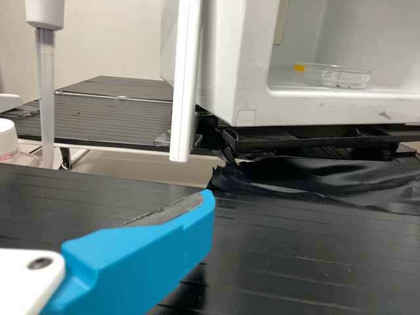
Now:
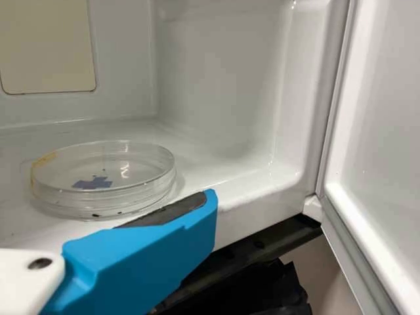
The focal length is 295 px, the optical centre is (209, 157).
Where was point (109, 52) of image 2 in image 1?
[295, 19]
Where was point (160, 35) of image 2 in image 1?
[331, 8]
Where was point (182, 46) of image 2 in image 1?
[350, 15]
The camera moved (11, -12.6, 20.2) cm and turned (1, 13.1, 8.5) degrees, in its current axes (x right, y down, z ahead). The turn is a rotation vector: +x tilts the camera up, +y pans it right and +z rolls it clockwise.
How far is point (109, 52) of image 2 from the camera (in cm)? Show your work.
In image 1: (295, 19)
Lens distortion: small
Without the rotation = (295, 19) rotated by (-1, -13.1, -8.5) degrees = (205, 24)
Shift in x = 205 - 109 = 96 px
Pixels from centre = 205 - 209 = -4 px
Depth = (focal length × move right - pixels from centre × move ahead) / shift = (295 × 11 - (-4) × 20.2) / 96 = (3245 - (-80.8)) / 96 = 3325.8 / 96 = 34.6 cm
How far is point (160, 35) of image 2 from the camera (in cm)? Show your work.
In image 1: (331, 8)
Lens distortion: small
Without the rotation = (331, 8) rotated by (-1, -13.1, -8.5) degrees = (236, 12)
Shift in x = 236 - 160 = 76 px
Pixels from centre = 236 - 209 = 27 px
Depth = (focal length × move right - pixels from centre × move ahead) / shift = (295 × 11 - 27 × 20.2) / 76 = (3245 - 545.4) / 76 = 2699.6 / 76 = 35.5 cm
